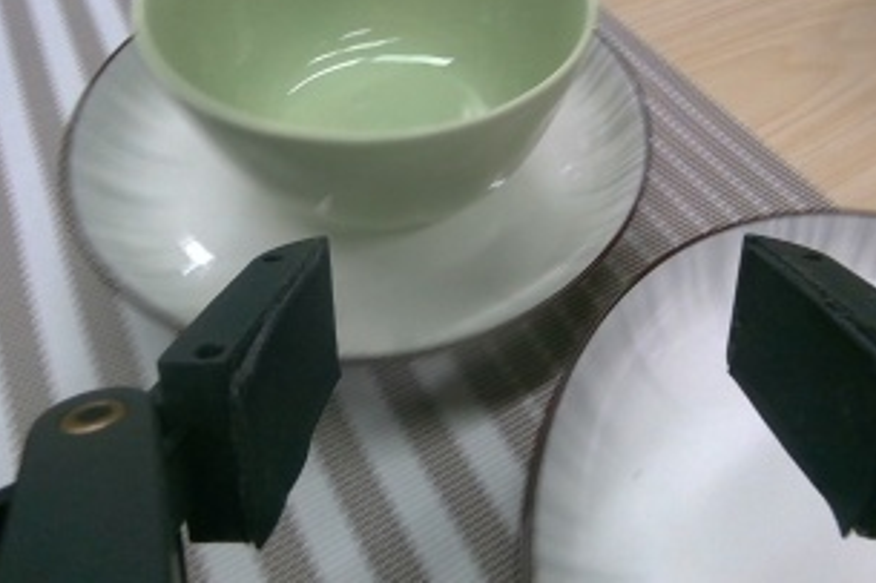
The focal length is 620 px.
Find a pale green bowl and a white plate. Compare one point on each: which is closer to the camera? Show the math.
Pale green bowl: at (366, 24), depth ≈ 22.4 cm
White plate: at (673, 498), depth ≈ 15.4 cm
Depths: 15.4 < 22.4
Closer to the camera: white plate
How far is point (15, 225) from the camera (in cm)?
20.8
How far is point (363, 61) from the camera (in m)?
0.227
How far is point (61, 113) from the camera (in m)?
0.240
